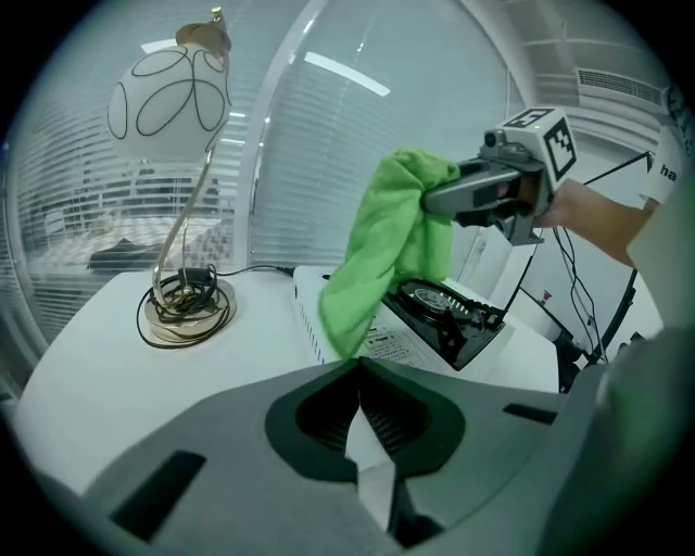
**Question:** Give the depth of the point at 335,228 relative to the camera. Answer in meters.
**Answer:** 0.461 meters.

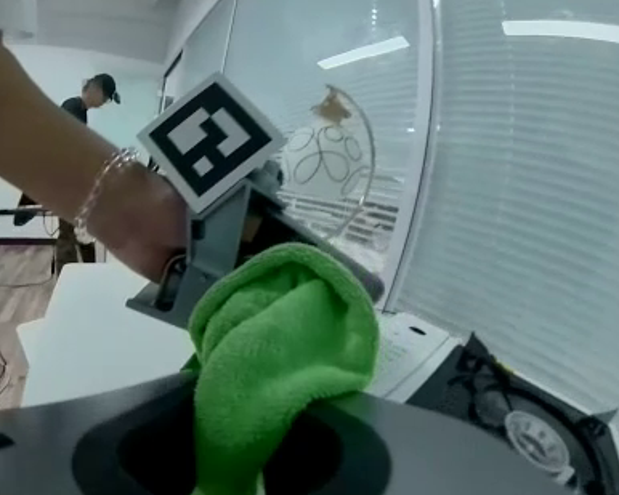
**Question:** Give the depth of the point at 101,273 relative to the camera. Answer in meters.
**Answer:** 0.358 meters.

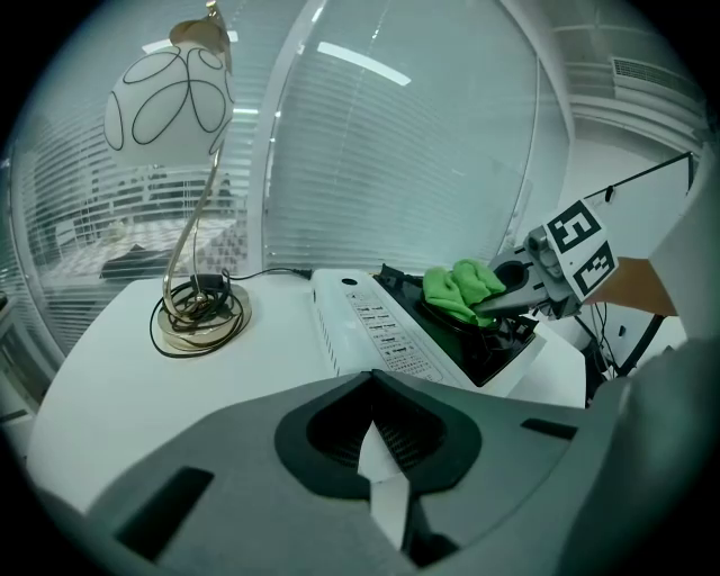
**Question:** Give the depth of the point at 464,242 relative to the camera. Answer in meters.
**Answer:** 0.643 meters.

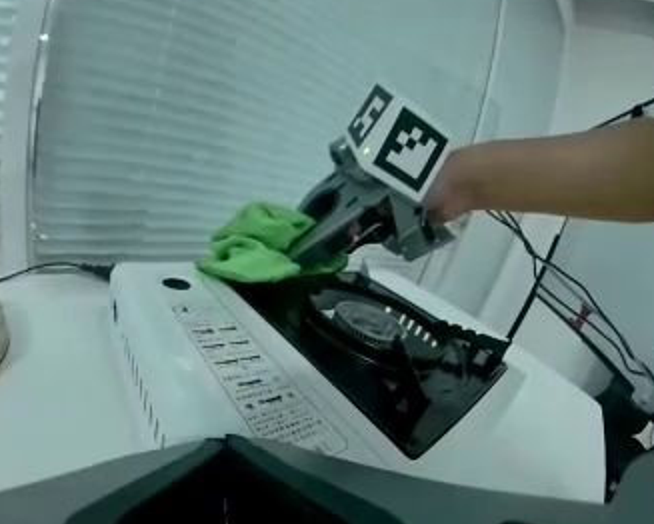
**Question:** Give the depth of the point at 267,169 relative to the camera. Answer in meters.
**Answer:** 0.507 meters.

